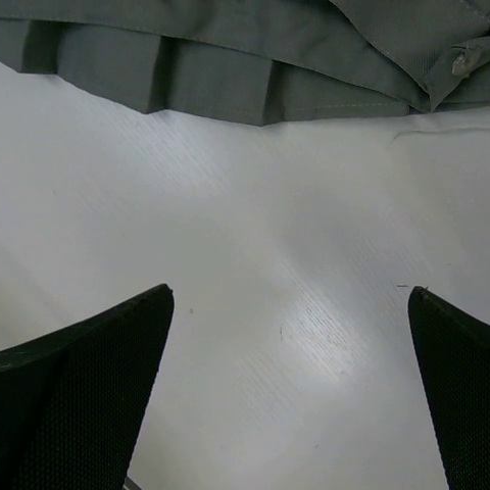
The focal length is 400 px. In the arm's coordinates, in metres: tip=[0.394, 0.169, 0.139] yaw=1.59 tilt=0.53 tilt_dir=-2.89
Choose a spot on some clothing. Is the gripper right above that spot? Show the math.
Clothing: pixel (251, 61)
Going straight down, the gripper lands at: (323, 205)
Error right in the image ≈ -0.038 m
Error up in the image ≈ 0.086 m
Image right, in the arm's axes = (cos(yaw), sin(yaw)) = (cos(1.59), sin(1.59)) = (-0.019, 1.000)
Image up, in the arm's axes = (-sin(yaw), cos(yaw)) = (-1.000, -0.019)
Move = error right · image right + error up · image up = -0.038 · (-0.019, 1.000) + 0.086 · (-1.000, -0.019) = (-0.085, -0.040) m
New position = tip + move = (0.394, 0.169) + (-0.085, -0.040) = (0.309, 0.129) m
Length of the move = √((-0.085)² + (-0.040)²) = 0.094 m
Lined up (within 0.02 m)? 0.094 ≥ 0.02, so no
